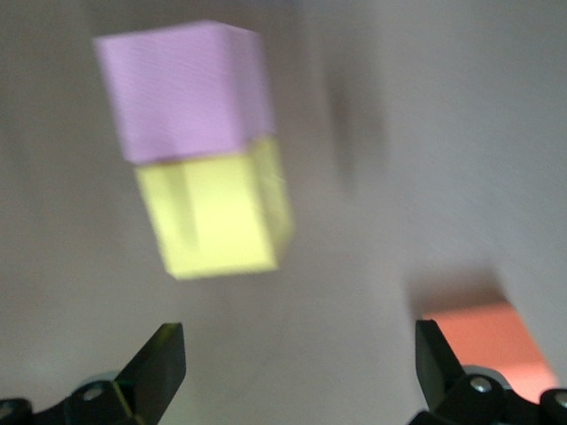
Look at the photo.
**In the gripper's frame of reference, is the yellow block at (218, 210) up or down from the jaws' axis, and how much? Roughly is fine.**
up by 4 cm

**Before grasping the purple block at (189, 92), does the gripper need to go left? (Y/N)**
Y

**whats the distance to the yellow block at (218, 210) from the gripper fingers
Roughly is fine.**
7 cm

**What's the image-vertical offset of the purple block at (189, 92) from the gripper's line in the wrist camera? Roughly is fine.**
up by 10 cm

